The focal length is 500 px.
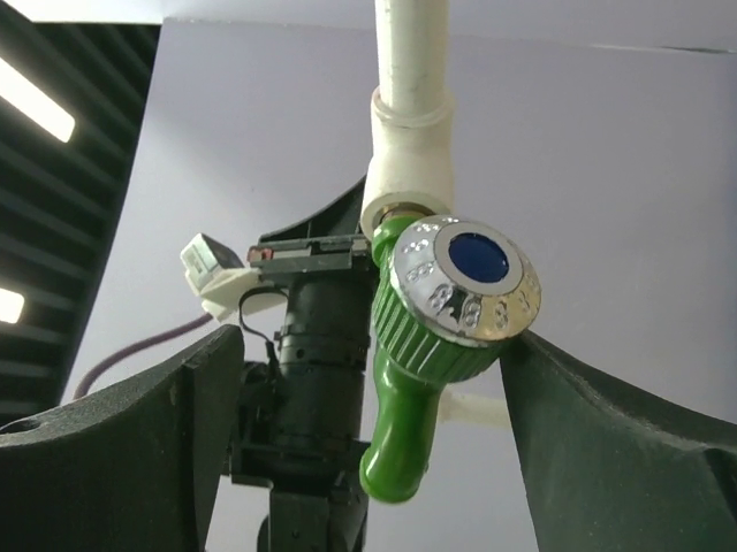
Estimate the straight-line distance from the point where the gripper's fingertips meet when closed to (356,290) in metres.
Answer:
0.166

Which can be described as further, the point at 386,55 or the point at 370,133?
the point at 370,133

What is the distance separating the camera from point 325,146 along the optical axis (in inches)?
29.67

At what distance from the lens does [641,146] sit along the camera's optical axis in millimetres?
692

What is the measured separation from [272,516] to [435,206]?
0.669 feet

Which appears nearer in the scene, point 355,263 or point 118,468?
point 118,468

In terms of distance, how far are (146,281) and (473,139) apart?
0.521 m

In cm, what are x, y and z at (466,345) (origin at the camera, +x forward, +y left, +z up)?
(11.8, -2.3, -1.6)

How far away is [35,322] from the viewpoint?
7.948 feet

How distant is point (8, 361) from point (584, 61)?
104.14 inches

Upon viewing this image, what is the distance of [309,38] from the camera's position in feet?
2.648

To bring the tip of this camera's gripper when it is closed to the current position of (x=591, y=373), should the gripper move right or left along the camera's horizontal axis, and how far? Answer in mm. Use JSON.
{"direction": "right", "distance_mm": 46}

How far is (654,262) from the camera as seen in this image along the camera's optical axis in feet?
2.129

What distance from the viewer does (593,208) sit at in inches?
26.73

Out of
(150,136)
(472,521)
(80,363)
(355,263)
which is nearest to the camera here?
(355,263)

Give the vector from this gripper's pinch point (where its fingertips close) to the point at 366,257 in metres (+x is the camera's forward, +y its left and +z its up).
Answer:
(0.152, 0.002, 0.029)

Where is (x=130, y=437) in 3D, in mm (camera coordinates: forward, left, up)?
(83, 39, -27)

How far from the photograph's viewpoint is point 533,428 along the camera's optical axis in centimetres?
11.9

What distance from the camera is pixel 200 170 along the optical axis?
2.538 feet

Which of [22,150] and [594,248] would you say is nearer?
[594,248]

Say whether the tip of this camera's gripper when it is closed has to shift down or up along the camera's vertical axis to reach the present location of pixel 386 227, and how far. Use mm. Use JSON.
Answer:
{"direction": "up", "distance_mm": 37}

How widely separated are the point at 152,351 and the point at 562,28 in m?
0.746

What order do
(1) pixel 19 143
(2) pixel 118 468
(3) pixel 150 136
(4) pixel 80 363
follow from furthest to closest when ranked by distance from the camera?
(1) pixel 19 143 > (3) pixel 150 136 > (4) pixel 80 363 > (2) pixel 118 468

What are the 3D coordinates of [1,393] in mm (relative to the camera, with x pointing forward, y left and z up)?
(2309, 1698, -547)

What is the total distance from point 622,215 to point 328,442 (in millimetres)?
557

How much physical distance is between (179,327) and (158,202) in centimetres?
20.0

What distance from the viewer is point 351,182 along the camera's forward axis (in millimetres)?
732
